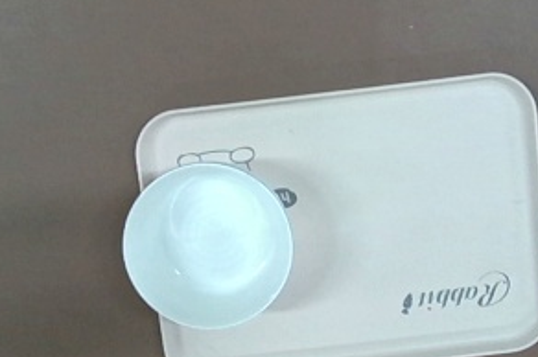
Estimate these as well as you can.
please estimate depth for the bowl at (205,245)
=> 0.541 metres
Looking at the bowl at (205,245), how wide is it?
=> 0.119 metres
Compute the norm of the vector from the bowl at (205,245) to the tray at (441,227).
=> 0.182 metres
